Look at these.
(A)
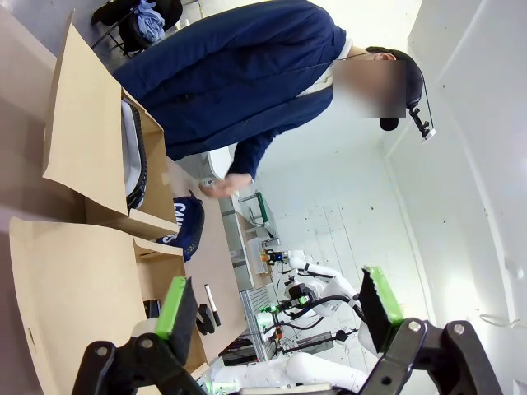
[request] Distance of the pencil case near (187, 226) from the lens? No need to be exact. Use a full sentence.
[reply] The camera depth at the pencil case near (187, 226) is 70 cm.
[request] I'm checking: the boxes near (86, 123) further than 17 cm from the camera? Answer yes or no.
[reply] yes
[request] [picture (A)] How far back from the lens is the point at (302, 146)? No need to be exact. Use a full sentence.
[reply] Looking through the camera, the point at (302, 146) is about 350 cm away.
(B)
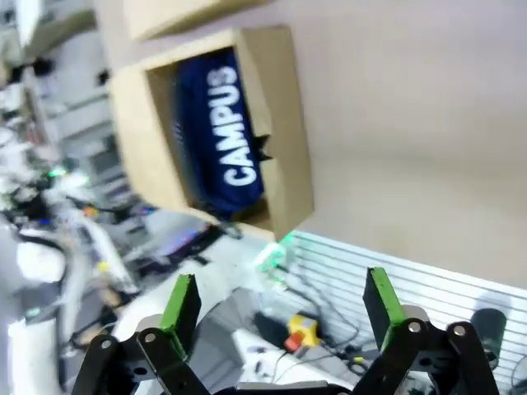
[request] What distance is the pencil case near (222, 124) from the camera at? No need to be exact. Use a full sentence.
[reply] The photo places the pencil case near (222, 124) at a depth of 37 cm.
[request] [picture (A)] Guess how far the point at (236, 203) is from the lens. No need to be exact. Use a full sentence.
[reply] By my estimate, the point at (236, 203) is 230 cm from the camera.
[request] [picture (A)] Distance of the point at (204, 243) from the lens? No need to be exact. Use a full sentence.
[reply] By my estimate, the point at (204, 243) is 97 cm from the camera.
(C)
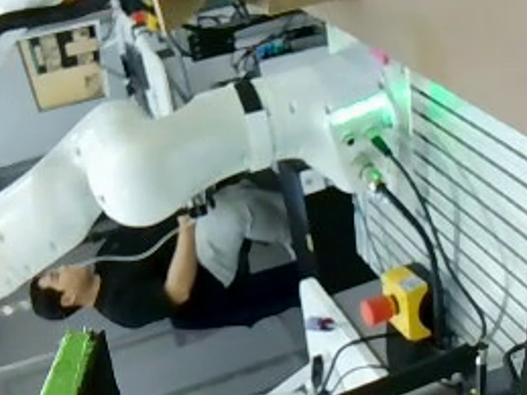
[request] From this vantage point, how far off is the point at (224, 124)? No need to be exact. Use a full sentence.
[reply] The point at (224, 124) is at a depth of 89 cm.
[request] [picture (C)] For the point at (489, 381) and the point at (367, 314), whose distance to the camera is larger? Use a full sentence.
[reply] In terms of distance to the camera, between the point at (489, 381) and the point at (367, 314) the larger belongs to the point at (367, 314).
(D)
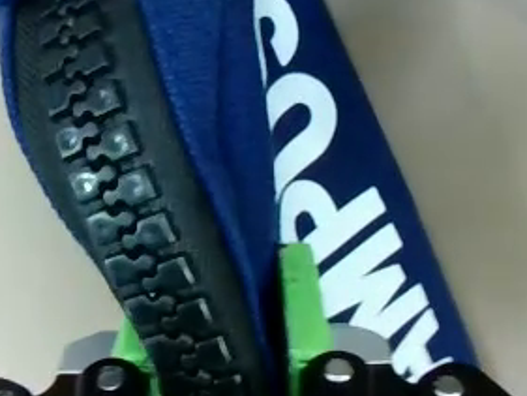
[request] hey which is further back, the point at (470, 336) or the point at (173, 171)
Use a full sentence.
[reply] In this photo, of the point at (470, 336) and the point at (173, 171), the more distant one is the point at (470, 336).
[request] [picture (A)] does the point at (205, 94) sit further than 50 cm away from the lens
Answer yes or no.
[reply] yes
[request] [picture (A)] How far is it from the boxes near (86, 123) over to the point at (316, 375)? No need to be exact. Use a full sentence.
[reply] The distance of the boxes near (86, 123) from the point at (316, 375) is about 94 cm.
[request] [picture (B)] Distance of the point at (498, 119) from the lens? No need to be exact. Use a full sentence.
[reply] The photo places the point at (498, 119) at a depth of 20 cm.
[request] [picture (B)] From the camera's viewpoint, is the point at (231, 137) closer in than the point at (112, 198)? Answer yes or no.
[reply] yes
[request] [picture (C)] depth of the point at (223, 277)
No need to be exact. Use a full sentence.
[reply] Measured from the camera, the point at (223, 277) is 315 cm away.
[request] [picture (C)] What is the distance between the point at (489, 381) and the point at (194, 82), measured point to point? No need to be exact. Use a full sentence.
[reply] The vector from the point at (489, 381) to the point at (194, 82) has a length of 217 cm.
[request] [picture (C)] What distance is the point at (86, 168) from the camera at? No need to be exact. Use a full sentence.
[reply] The estimated depth of the point at (86, 168) from the camera is 86 cm.
